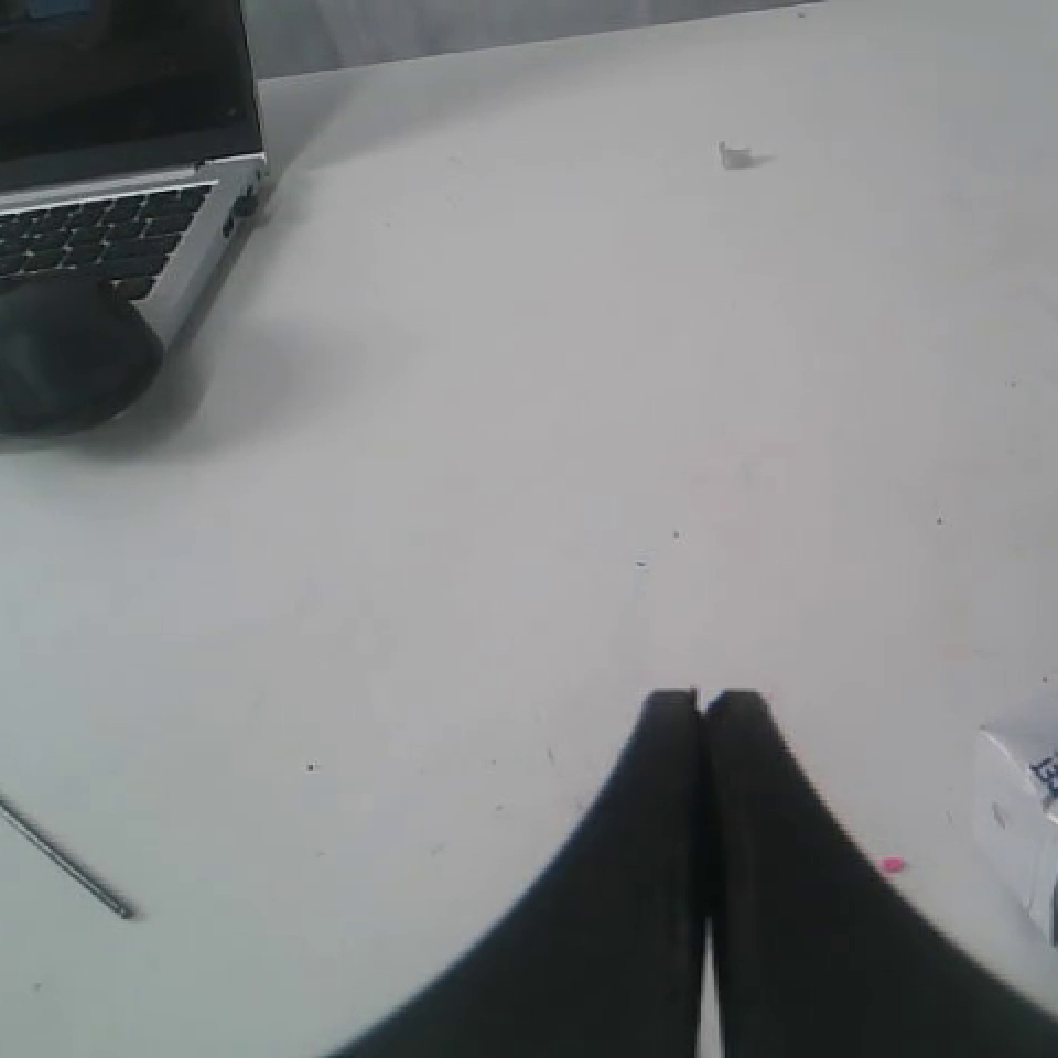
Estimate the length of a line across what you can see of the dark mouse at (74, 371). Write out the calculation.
Real span ≈ 6.1 cm
Edges: (74, 274), (74, 430)
Apparent span = 430 - 274 = 156 px
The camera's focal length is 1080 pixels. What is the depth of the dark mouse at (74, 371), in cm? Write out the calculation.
Distance from the camera = focal length · real span / apparent span = 1080 · 6.1 / 156 = 42.2 cm
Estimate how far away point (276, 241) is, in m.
0.534
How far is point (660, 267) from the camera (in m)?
0.459
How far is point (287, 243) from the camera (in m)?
0.530
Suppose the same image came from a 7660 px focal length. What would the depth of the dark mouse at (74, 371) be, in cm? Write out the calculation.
Distance from the camera = focal length · real span / apparent span = 7660 · 6.1 / 156 = 299.5 cm
